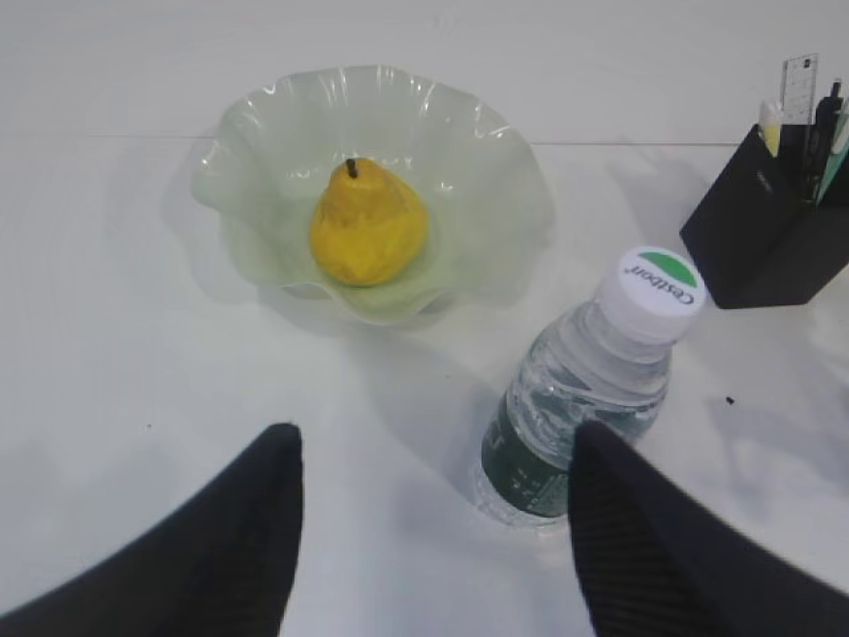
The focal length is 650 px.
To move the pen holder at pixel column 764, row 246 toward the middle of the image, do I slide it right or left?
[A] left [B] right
[A] left
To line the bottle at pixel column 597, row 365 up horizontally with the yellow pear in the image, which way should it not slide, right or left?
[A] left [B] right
[B] right
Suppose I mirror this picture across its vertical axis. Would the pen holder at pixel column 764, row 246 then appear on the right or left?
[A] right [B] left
[B] left
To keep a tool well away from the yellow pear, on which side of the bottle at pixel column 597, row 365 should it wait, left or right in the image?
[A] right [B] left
[A] right
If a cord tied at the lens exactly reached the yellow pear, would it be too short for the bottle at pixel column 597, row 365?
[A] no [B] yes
[A] no
